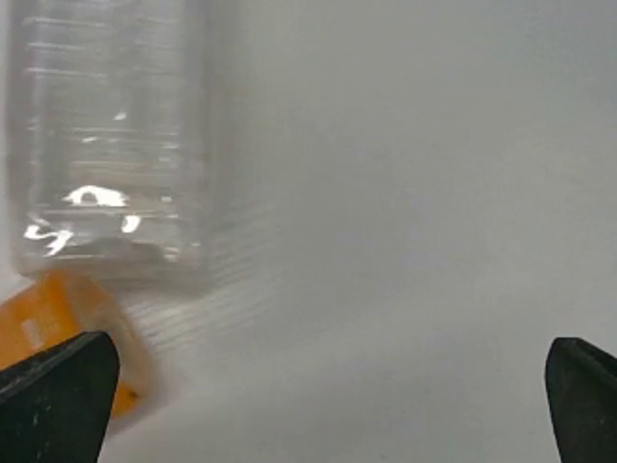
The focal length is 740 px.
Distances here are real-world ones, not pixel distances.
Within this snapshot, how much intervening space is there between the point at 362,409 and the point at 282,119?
0.150 meters

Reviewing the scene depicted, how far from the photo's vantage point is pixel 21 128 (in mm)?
293

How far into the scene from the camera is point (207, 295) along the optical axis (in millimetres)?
351

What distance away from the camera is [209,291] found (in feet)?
1.155

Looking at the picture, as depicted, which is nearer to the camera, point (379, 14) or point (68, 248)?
point (68, 248)

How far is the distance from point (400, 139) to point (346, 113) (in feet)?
0.103

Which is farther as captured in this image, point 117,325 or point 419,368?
point 419,368

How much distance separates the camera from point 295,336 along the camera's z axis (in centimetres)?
35.4

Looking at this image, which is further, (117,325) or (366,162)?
(366,162)

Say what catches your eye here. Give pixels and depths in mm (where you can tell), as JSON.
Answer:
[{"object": "clear bottle", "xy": [111, 49]}, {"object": "orange bottle", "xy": [21, 340], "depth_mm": 271}]

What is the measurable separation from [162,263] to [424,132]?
0.542 ft

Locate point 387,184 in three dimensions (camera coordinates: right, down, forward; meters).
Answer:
(0.041, -0.024, 0.377)

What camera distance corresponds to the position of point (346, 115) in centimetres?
38.0

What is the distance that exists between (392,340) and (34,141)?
0.186 metres

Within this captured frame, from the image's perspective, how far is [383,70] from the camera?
389mm

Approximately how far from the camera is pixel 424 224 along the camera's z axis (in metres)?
0.377

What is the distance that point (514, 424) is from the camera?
14.33 inches

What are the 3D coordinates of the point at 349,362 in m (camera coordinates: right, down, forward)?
(0.020, 0.064, 0.356)
